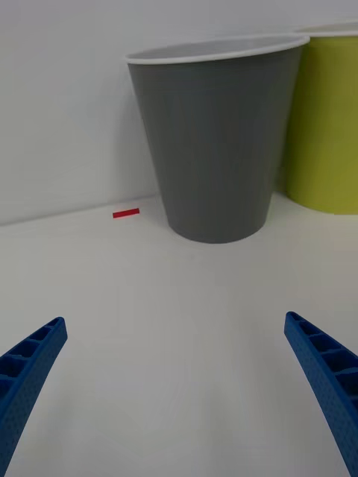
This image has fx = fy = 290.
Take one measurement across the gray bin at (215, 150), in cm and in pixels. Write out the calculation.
True span ~ 28.3 cm
Edges: (216, 40), (242, 239)
Span in the image = sqrt((242 - 216)**2 + (239 - 40)**2) = 201 px
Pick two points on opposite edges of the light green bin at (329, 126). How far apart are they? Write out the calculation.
True span ~ 26.6 cm
Edges: (318, 27), (318, 210)
Span in the image = 210 - 27 = 183 px
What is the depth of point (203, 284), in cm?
35.0
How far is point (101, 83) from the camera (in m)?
0.42
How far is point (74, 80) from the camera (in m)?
0.41
